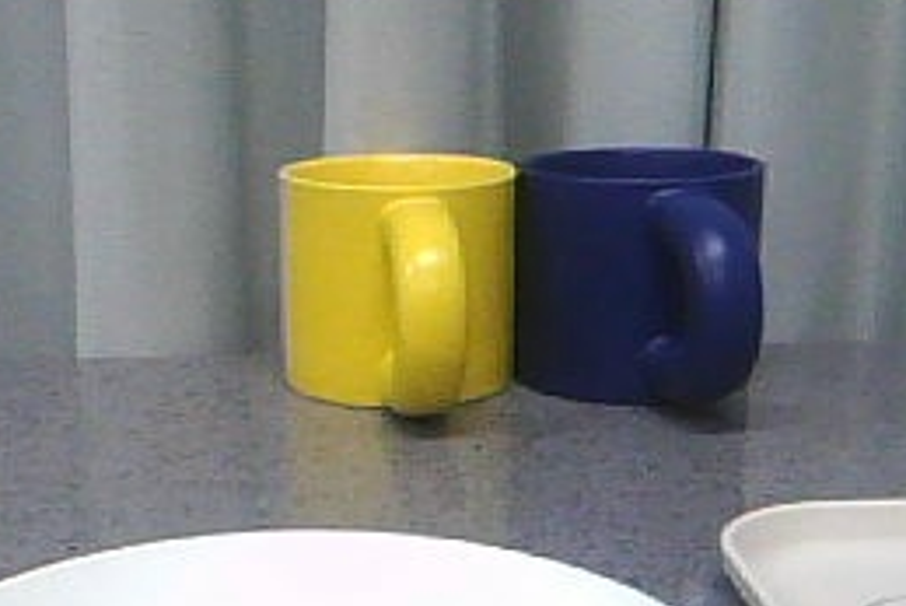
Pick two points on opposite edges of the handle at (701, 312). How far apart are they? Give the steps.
True span ~ 7.1 cm
Edge pixels: (701, 194), (701, 404)
Apparent span = 404 - 194 = 210 px
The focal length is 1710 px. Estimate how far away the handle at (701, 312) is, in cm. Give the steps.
Distance = focal length * true span / apparent span = 1710 * 7.1 / 210 = 57.8 cm
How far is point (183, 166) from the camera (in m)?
0.69
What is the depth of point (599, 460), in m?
0.56
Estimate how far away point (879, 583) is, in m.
0.44
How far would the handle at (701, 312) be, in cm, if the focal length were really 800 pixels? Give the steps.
Distance = focal length * true span / apparent span = 800 * 7.1 / 210 = 27.0 cm
